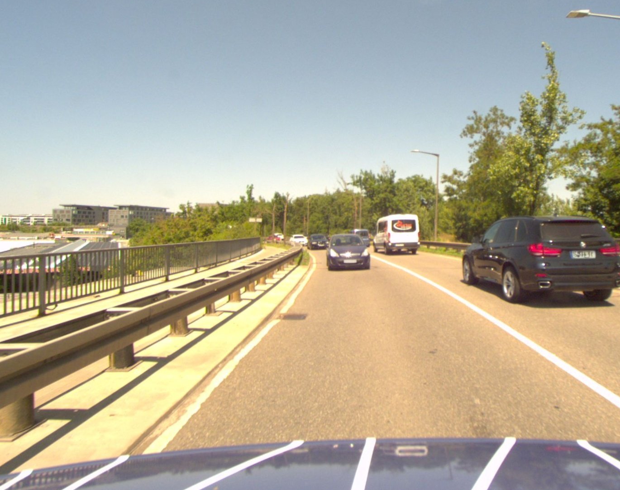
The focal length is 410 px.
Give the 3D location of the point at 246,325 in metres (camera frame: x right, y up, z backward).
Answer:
(-0.99, -1.34, -7.24)

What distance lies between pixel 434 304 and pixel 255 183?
68.0m

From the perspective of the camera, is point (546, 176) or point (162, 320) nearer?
point (162, 320)

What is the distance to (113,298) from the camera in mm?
10047

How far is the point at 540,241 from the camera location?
6.93m

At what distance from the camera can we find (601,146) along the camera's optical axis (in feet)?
66.3

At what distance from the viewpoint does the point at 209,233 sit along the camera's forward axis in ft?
194

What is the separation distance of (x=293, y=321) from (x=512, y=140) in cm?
1966

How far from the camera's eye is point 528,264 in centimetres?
687

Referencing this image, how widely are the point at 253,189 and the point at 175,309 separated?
69.0m

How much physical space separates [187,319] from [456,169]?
83.2 feet

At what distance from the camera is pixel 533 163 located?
807 inches

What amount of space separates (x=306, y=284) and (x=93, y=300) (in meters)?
5.85

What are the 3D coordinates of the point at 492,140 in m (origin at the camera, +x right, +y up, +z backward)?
(11.86, 6.69, -24.83)

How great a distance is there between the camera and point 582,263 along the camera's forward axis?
5953mm

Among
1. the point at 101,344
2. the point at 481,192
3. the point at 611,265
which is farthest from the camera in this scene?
the point at 481,192

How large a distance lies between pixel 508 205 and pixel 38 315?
828 inches

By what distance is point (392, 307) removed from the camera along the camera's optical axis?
8.72 metres

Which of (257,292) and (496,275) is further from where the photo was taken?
(257,292)

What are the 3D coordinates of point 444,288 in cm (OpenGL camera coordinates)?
(381, -122, -1108)

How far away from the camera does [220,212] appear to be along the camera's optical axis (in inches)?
3245

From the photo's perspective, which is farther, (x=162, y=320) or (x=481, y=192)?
(x=481, y=192)

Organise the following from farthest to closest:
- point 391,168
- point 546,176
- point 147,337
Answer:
1. point 391,168
2. point 546,176
3. point 147,337
